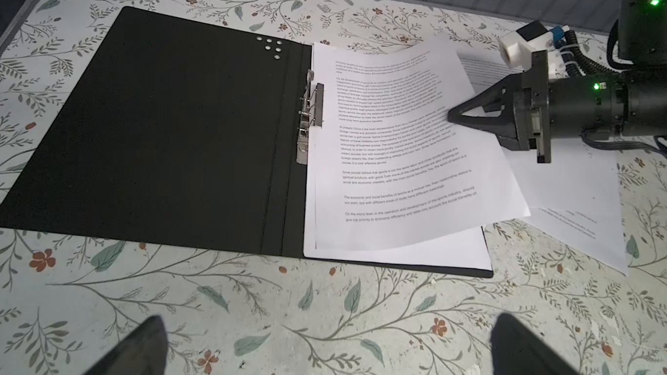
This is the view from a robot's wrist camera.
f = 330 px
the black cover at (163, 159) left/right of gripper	Left.
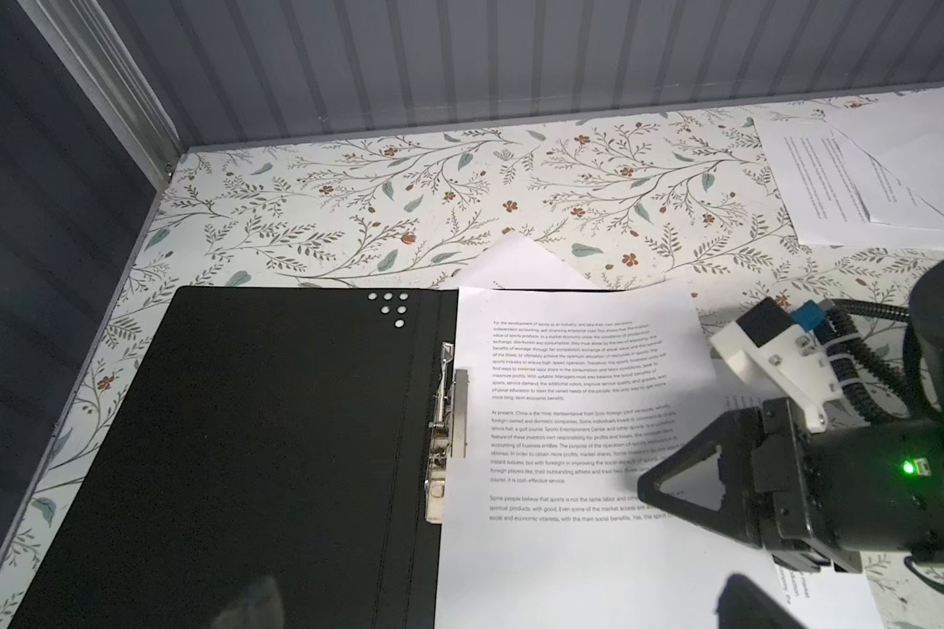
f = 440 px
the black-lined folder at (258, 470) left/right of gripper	Left.
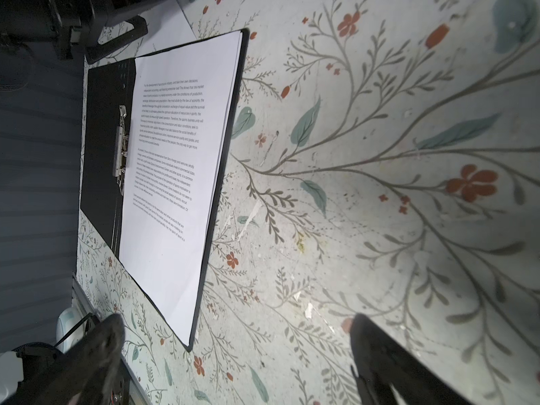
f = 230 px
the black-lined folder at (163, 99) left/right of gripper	Left.
